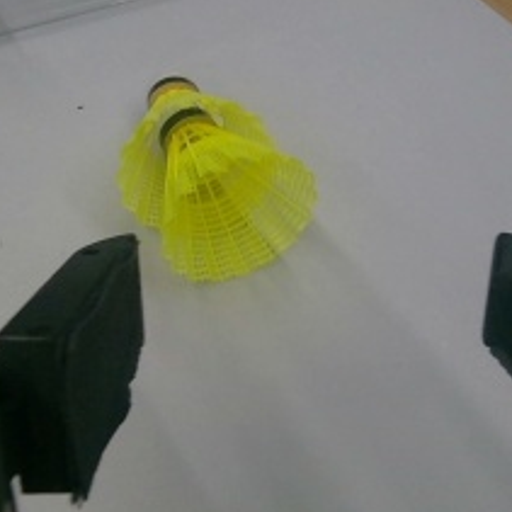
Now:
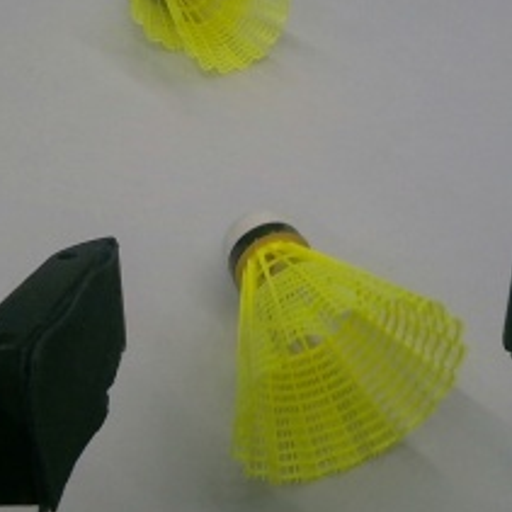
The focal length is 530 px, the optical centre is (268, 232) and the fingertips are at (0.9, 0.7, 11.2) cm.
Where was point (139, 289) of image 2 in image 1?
out of view
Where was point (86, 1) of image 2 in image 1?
[91, 136]
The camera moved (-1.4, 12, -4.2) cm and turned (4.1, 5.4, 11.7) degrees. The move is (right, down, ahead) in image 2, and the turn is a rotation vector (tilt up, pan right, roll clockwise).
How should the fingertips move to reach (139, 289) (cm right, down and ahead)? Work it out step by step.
In image 1: out of view, so can't triangulate
Depth by eye ≈ 18.0 cm
Right of the camera = (x - centre x) × depth / focal length = (139 - 268) × 18.0 / 530 = -4.4 cm
Down from the camera = (y - centre y) × depth / focal length = (289 - 232) × 18.0 / 530 = 1.9 cm
Offset = (right, down, depth) - fingertips = (-4.4, 1.9, 18.0) - (0.9, 0.7, 11.2) = (-5.3, 1.2, 6.8) cm
Between the fingers? no
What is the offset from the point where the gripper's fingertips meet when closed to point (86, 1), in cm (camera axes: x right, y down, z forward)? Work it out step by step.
In image 1: (91, 136)
Lens distortion: small
Without the rotation = (91, 136) rotated by (-4.1, -5.4, -11.7) degrees = (23, 216)
Disparity in y = 216 - 1 = 215 px
Pixels from centre = 216 - 232 = -16 px
Depth = (focal length × move down - pixels from centre × move ahead) / disparity = (530 × 12 - (-16) × (-4.2)) / 215 = (6360 - 67.2) / 215 = 6292.8 / 215 = 29.3 cm
Right of the camera ≈ -10.2 cm
Down from the camera ≈ -12.9 cm
Offset = (right, down, depth) - fingertips = (-10.2, -12.9, 29.3) - (0.9, 0.7, 11.2) = (-11.1, -13.6, 18.1) cm
Between the fingers? no
